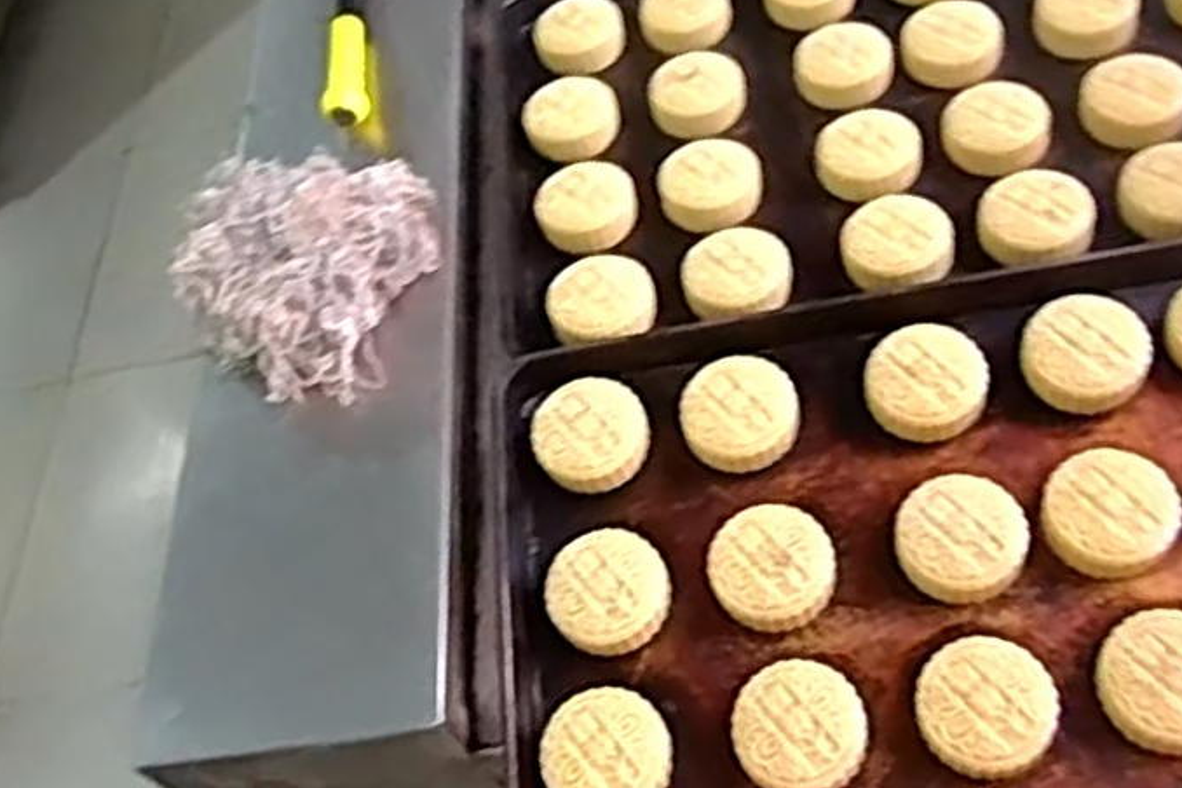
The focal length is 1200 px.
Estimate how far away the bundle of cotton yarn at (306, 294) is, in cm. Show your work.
Opposite edges: (171, 264), (441, 264)
Actual size ≈ 18.2 cm
Size in the image = 441 − 171 = 270 px
Depth = focal length × actual size ÷ size in the image = 1200 × 18.2 ÷ 270 = 80.9 cm
